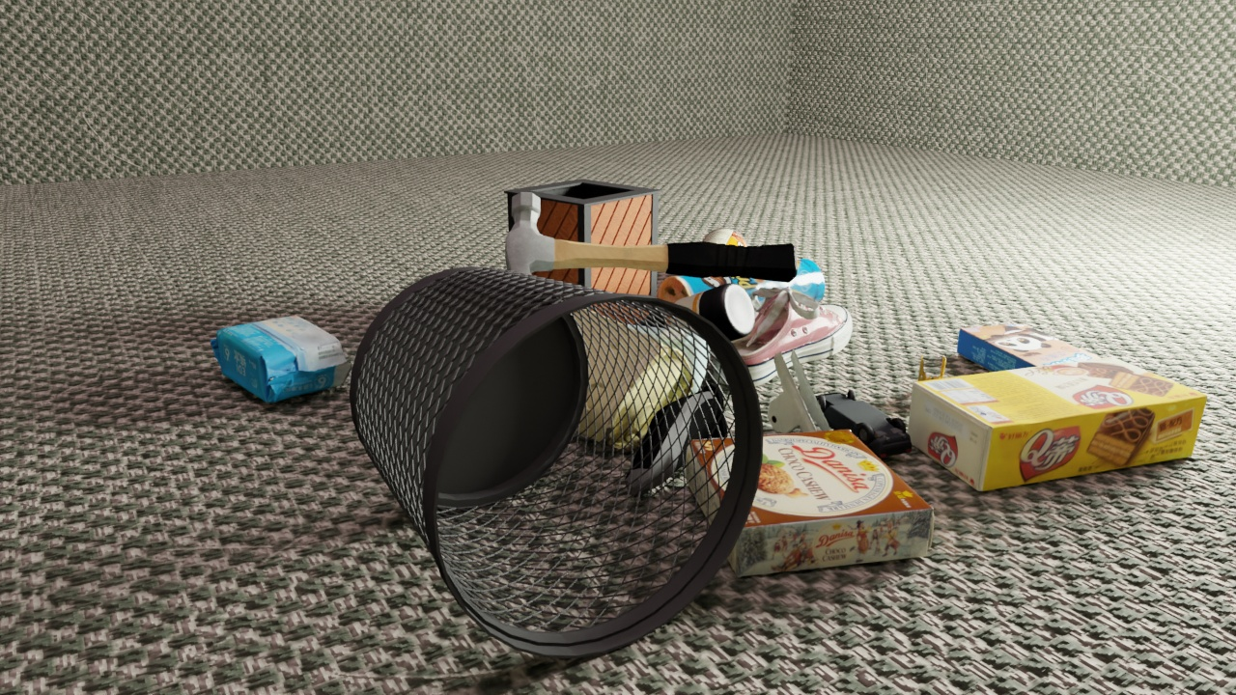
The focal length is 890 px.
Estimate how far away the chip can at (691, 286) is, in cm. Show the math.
Edge pixels: (657, 297), (824, 276)
Physical size across the line of sight ≈ 21.6 cm
Apparent size = √((824 - 657)² + (297 - 276)²) = 168 px
Distance = focal length × physical size / apparent size = 890 × 21.6 / 168 = 114.4 cm
